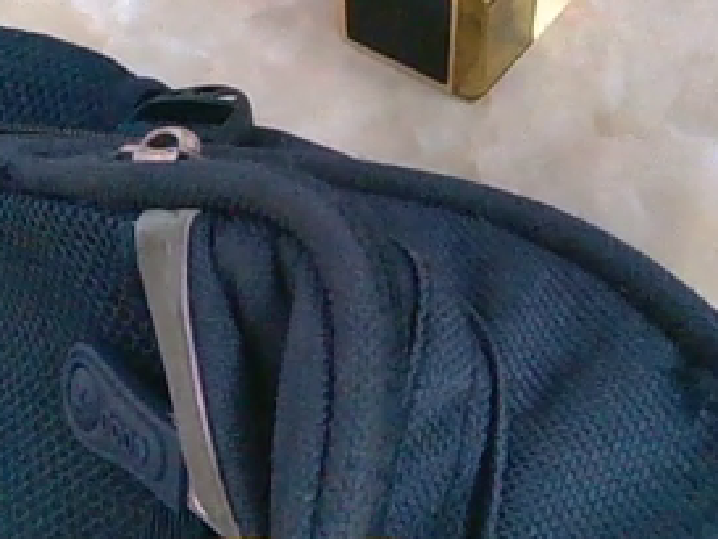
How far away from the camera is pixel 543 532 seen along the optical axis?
0.320ft

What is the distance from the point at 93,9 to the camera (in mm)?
375

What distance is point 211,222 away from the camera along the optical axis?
4.22 inches

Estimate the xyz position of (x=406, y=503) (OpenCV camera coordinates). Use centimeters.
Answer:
(0.4, 2.1, 9.6)

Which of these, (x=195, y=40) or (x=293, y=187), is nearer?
(x=293, y=187)

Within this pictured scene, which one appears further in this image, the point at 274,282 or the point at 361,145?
the point at 361,145

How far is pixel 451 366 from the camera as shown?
4.06 inches

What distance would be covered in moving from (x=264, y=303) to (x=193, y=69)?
0.268 meters

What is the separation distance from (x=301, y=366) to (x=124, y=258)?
39 mm

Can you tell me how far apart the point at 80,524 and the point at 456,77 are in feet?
0.798

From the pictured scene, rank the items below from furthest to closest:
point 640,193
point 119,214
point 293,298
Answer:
point 640,193 > point 119,214 > point 293,298

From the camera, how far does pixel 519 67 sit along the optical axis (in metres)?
0.351

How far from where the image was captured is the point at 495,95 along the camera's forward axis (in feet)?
1.131

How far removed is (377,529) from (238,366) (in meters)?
0.021

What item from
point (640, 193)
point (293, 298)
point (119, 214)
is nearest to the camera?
point (293, 298)

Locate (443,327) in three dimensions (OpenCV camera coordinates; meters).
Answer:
(0.008, 0.006, 0.105)

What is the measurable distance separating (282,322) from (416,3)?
9.47 inches

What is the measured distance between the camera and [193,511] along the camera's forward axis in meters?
0.108

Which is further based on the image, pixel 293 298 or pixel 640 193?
pixel 640 193

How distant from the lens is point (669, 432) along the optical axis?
0.336 ft

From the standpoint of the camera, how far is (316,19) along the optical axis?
367 mm

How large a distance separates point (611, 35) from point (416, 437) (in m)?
0.288

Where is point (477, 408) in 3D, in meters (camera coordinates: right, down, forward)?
(0.011, 0.014, 0.103)
